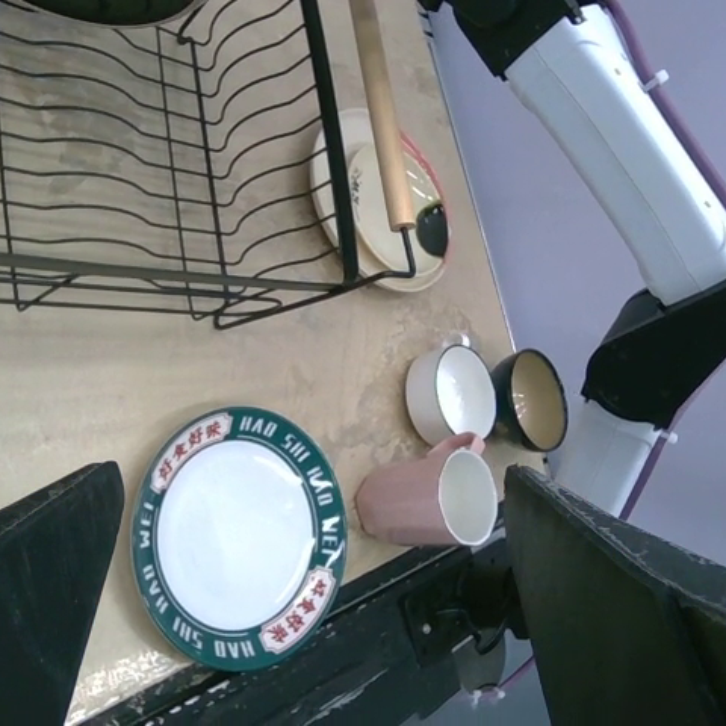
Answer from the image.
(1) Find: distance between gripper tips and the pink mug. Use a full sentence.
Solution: Measured from the fingertips, the pink mug is 414 millimeters away.
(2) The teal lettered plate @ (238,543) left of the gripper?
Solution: yes
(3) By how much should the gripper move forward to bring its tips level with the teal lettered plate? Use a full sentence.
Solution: To be level with the teal lettered plate, the gripper must still advance 161 millimeters.
